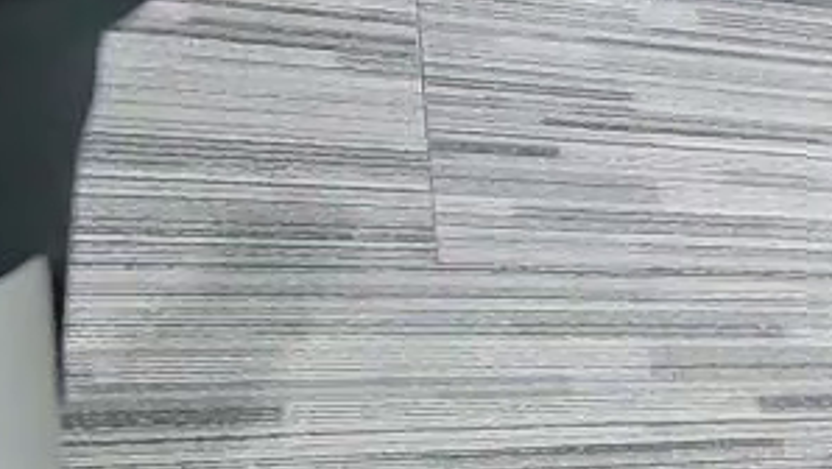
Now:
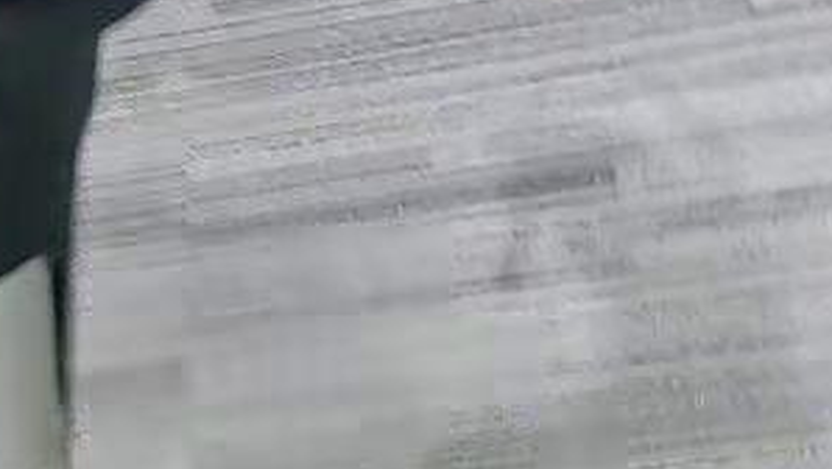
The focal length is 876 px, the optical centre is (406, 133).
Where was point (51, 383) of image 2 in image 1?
on the gripper
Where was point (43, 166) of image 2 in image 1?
on the gripper
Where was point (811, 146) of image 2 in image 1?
[462, 409]
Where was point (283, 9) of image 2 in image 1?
out of view
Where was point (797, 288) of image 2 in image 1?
out of view
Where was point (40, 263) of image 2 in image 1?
on the gripper
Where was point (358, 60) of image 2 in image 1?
hidden
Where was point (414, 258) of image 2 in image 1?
out of view
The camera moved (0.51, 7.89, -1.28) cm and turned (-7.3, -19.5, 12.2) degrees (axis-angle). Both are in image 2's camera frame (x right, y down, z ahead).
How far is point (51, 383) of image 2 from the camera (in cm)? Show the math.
In image 1: it moves with the camera, so can't triangulate
Depth: about 6.0 cm
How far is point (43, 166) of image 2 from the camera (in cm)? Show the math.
In image 1: it moves with the camera, so can't triangulate
Depth: about 5.3 cm
